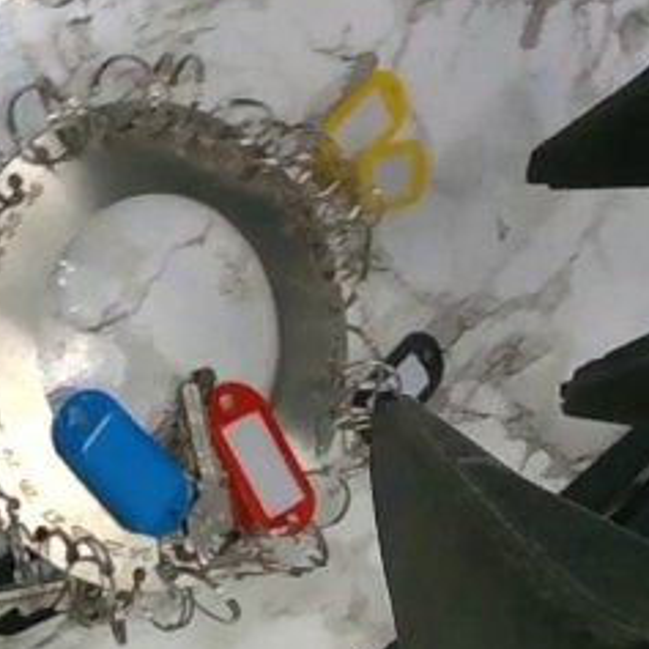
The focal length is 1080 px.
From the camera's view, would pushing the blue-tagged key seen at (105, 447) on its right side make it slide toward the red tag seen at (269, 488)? No.
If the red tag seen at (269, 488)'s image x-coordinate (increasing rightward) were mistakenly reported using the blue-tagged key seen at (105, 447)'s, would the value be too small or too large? Too small.
